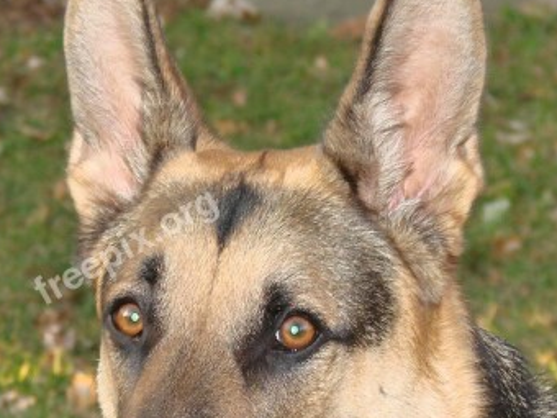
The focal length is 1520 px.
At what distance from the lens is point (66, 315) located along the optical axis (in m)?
7.70

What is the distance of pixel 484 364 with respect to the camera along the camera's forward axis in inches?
153

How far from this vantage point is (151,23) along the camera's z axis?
4.14 meters

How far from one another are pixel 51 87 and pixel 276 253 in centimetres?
662

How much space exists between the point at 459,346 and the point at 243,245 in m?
0.61

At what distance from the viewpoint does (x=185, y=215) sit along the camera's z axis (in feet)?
13.0

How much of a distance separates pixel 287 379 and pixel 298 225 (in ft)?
1.37

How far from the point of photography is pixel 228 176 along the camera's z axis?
409 cm

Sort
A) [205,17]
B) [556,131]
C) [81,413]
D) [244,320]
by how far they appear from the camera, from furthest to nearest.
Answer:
1. [205,17]
2. [556,131]
3. [81,413]
4. [244,320]

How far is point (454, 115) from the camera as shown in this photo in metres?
3.92

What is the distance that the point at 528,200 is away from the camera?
28.1 feet

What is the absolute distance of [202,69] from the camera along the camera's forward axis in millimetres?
10169

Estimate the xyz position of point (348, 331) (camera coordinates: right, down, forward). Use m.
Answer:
(0.17, 0.30, 3.77)

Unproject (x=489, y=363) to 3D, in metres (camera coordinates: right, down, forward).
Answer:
(0.54, 0.39, 3.91)

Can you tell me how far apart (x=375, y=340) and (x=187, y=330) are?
470 millimetres

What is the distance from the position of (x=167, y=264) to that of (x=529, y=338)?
3.79 m

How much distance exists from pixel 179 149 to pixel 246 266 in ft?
2.16

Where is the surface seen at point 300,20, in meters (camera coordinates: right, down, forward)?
(0.15, -1.33, 10.87)

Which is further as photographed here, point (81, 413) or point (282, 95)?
point (282, 95)

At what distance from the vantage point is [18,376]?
7215mm

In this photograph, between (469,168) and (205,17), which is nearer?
(469,168)

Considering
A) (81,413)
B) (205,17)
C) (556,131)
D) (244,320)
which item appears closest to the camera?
(244,320)

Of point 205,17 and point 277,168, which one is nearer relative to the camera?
point 277,168
